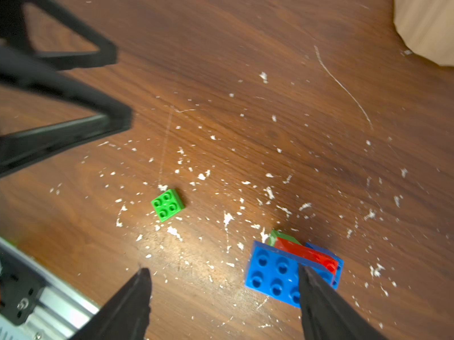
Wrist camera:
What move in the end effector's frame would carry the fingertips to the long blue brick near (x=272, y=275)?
right: 4.1 cm / down: 4.6 cm / forward: 3.7 cm
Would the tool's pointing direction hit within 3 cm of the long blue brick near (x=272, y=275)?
nope
